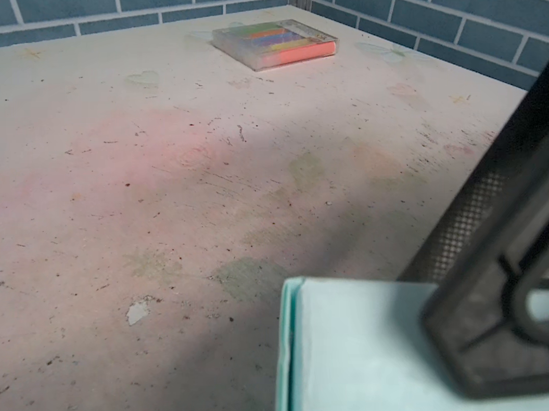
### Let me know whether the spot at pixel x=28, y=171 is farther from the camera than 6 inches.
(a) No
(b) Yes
(b) Yes

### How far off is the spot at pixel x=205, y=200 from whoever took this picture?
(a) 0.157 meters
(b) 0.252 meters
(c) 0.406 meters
(b) 0.252 meters

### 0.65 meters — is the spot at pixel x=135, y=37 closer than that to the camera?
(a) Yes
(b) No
(a) Yes

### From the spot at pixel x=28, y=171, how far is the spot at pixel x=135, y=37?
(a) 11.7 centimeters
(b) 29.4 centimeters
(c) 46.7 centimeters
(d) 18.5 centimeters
(b) 29.4 centimeters

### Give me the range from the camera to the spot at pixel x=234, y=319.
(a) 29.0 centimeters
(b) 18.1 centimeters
(b) 18.1 centimeters

